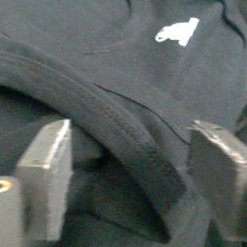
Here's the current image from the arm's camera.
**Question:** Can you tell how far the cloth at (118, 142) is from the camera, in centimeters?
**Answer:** 12.8cm

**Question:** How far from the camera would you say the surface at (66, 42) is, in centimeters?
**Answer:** 16.2cm

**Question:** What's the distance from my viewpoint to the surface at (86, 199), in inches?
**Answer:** 5.1in

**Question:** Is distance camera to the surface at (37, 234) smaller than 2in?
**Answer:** Nope

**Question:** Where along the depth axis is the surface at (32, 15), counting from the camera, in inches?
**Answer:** 6.5in

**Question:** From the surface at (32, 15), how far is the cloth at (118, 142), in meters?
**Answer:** 0.104m

